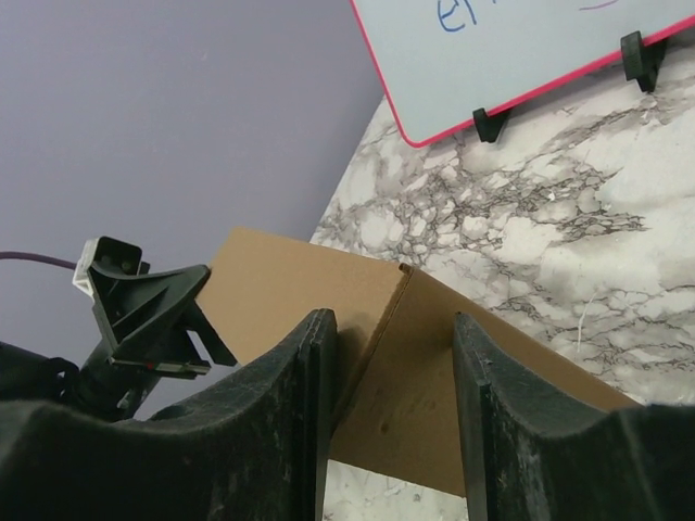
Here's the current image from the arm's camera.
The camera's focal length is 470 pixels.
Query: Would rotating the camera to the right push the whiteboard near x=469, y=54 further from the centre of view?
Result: no
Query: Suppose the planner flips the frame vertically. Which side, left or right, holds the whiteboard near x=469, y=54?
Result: right
